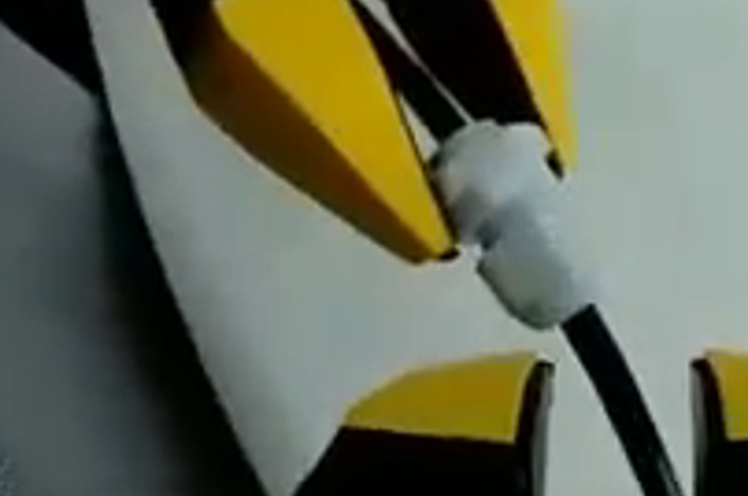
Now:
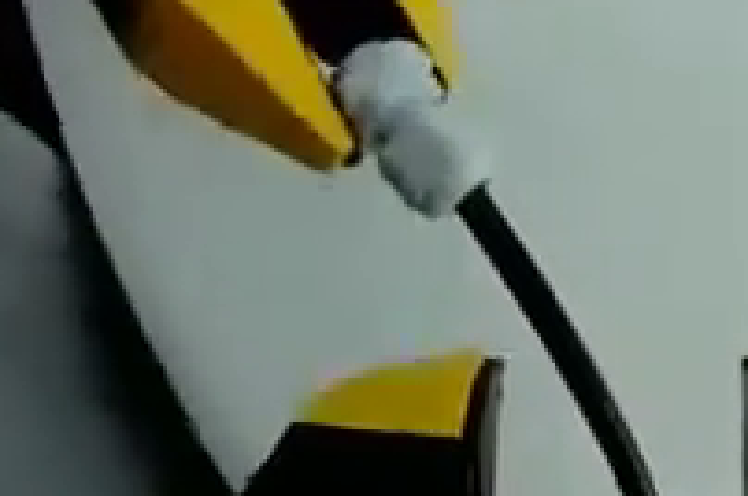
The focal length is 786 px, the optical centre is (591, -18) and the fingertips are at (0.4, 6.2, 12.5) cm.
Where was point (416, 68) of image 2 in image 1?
[532, 155]
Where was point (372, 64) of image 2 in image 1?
[482, 148]
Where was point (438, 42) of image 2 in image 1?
[554, 106]
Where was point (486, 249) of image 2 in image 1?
[577, 350]
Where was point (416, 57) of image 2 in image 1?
[534, 142]
